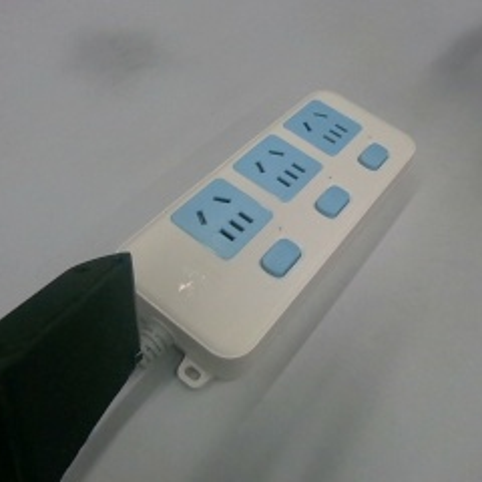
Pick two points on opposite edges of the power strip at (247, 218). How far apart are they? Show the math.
Real size ≈ 7.1 cm
Opposite edges: (202, 181), (317, 276)
Size in the image = √((317 − 202)² + (276 − 181)²) = 149 px
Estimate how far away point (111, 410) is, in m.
0.171
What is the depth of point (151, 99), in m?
0.275
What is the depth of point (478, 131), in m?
0.310
